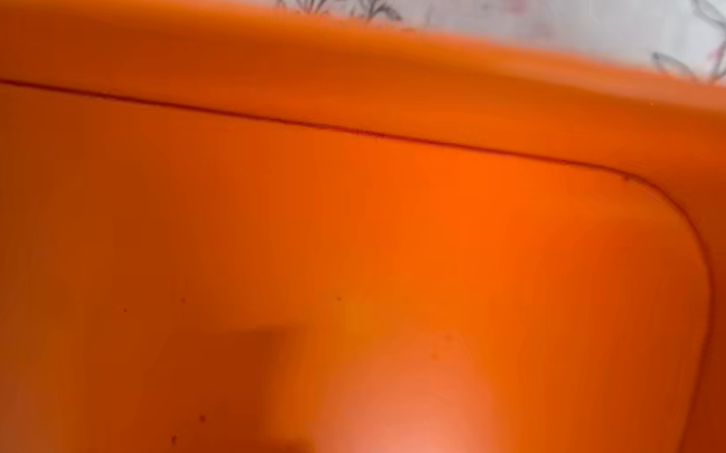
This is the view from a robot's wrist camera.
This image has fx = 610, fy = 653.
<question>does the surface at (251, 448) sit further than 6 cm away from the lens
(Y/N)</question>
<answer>Y</answer>
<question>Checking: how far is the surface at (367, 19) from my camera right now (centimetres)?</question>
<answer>10.0 cm</answer>
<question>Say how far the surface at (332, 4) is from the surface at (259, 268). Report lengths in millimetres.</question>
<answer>39 mm</answer>
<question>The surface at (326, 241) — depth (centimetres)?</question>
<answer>9.8 cm</answer>
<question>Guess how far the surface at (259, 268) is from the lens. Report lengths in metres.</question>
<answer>0.095 m</answer>
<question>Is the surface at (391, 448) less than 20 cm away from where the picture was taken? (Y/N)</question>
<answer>Y</answer>
